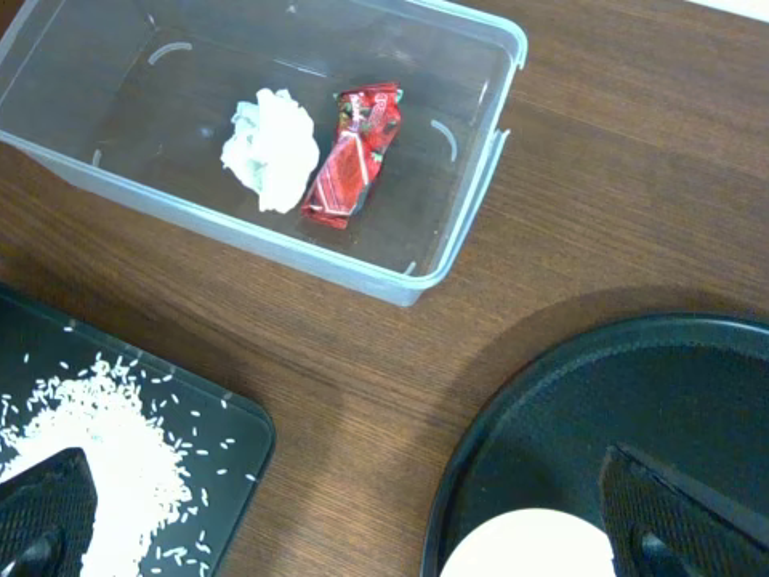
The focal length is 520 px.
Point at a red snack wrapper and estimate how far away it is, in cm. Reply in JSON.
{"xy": [369, 104], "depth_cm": 39.4}
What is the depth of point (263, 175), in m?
0.378
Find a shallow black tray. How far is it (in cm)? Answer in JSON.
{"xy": [718, 391], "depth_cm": 35.1}
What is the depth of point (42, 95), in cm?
36.2
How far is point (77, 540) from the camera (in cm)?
9.0
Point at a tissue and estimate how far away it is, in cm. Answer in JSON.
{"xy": [269, 153], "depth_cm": 37.3}
